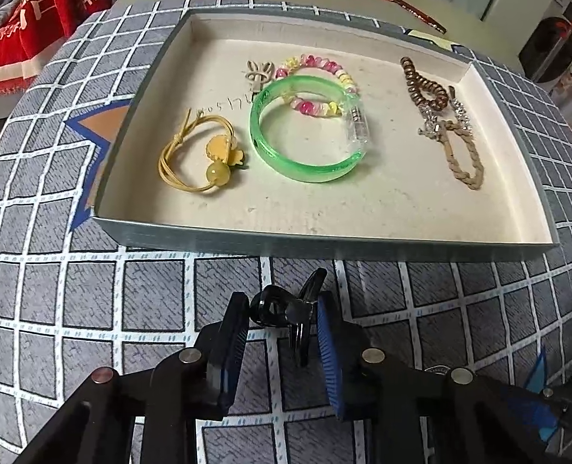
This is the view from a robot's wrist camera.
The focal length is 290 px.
Say the depth of the black hair clip seen at x=289, y=311. Tell me briefly. Somewhere near 12 centimetres.
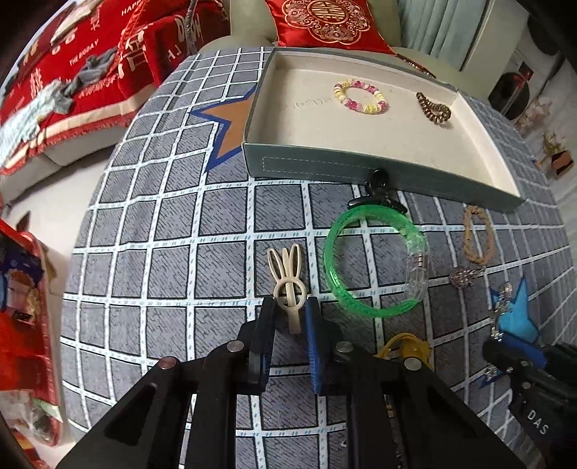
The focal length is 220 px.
Say the depth of the checked cloth seen at x=166, y=260. Tell me briefly. Somewhere near 14 centimetres.
